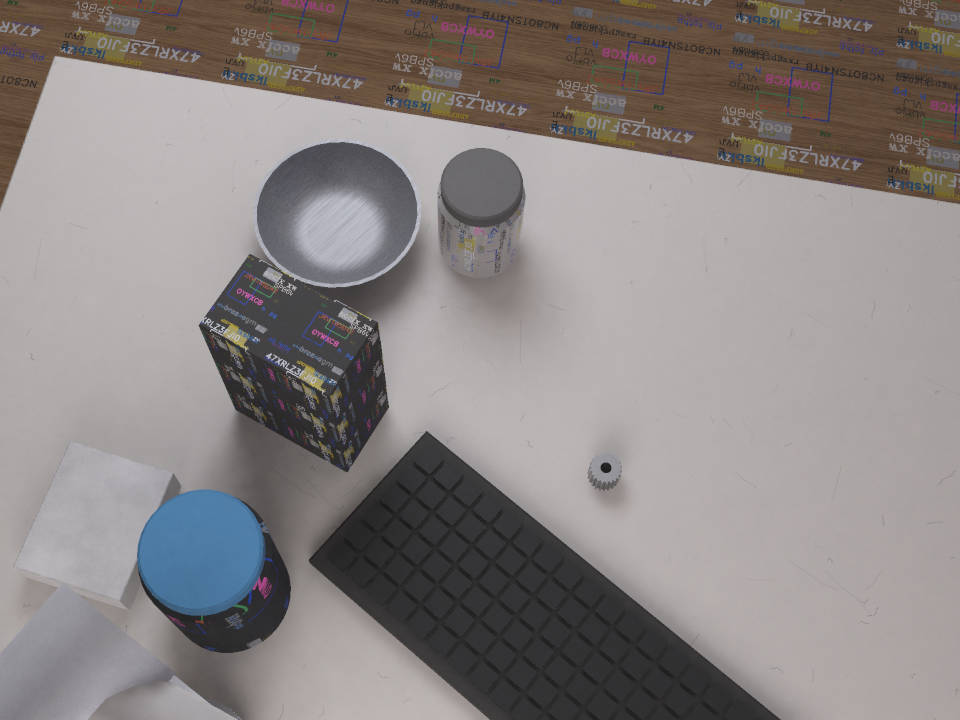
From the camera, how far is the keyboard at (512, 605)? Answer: Around 950 mm
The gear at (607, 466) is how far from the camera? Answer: Around 996 mm
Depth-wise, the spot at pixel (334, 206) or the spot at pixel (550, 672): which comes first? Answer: The spot at pixel (550, 672)
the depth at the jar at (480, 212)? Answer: Around 975 mm
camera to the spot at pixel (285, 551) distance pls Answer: Around 979 mm
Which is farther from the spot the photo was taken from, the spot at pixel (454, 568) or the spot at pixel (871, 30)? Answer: The spot at pixel (871, 30)
